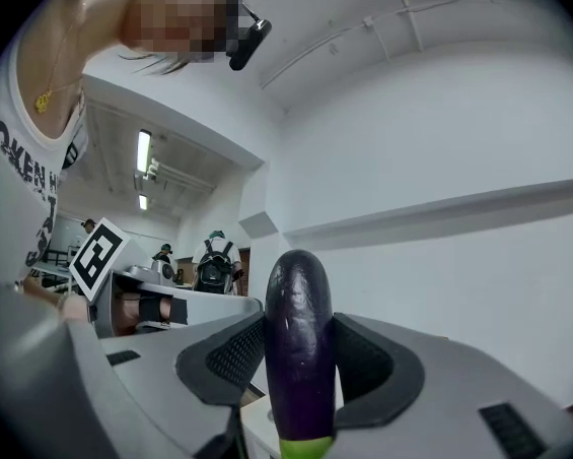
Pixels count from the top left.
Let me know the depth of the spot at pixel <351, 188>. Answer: Somewhere near 98.5 centimeters.
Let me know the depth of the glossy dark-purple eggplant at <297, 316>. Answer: Somewhere near 9.0 centimeters.
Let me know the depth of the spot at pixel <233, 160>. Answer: Somewhere near 153.4 centimeters.
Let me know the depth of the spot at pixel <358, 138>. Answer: Somewhere near 103.8 centimeters.
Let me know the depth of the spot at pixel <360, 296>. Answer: Somewhere near 90.1 centimeters.
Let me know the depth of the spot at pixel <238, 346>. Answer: Somewhere near 7.4 centimeters.
